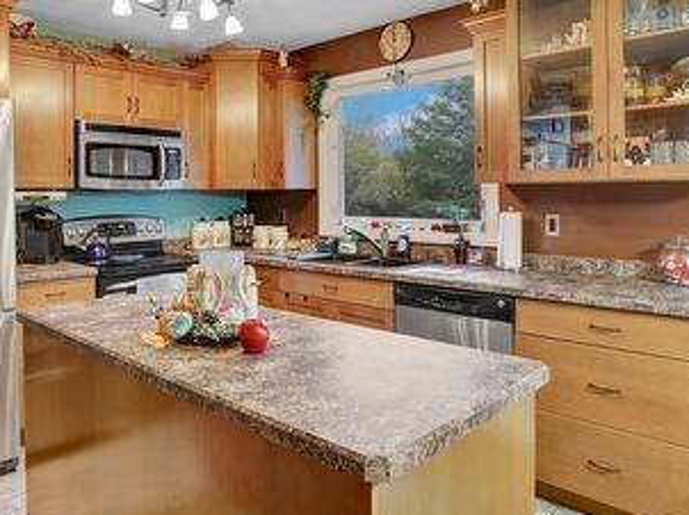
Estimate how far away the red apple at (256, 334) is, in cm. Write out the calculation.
Edge pixels: (254, 318), (254, 354)
True size: about 9.3 cm
Apparent size = 354 - 318 = 36 px
Focal length: about 570 px
Distance from the camera = focal length * true size / apparent size = 570 * 9.3 / 36 = 147.2 cm
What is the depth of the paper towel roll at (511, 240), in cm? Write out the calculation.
Edge pixels: (511, 210), (509, 270)
True size: about 31.7 cm
Apparent size = sqrt((511 - 509)^2 + (270 - 210)^2) = 60 px
Distance from the camera = focal length * true size / apparent size = 570 * 31.7 / 60 = 301.1 cm
